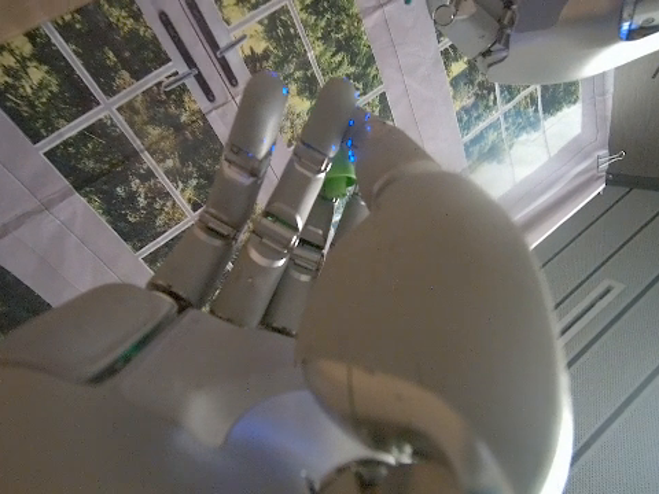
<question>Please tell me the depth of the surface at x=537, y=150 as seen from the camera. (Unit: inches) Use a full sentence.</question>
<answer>The surface at x=537, y=150 appears at a camera distance of 33.7 in.</answer>
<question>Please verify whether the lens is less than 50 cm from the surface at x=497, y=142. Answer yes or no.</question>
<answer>No</answer>
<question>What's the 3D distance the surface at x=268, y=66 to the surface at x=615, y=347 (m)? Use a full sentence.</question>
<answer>The surface at x=268, y=66 and the surface at x=615, y=347 are 1.640 m apart.</answer>
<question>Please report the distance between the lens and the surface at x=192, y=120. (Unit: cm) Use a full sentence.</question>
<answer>From the viewpoint of this photo, the surface at x=192, y=120 is 51.1 cm away.</answer>
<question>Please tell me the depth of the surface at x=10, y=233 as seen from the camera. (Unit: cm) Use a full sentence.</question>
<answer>Looking through the camera, the surface at x=10, y=233 is about 45.7 cm away.</answer>
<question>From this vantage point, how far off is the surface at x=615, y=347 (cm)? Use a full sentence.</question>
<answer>The surface at x=615, y=347 lies at roughly 129.3 cm from the camera.</answer>
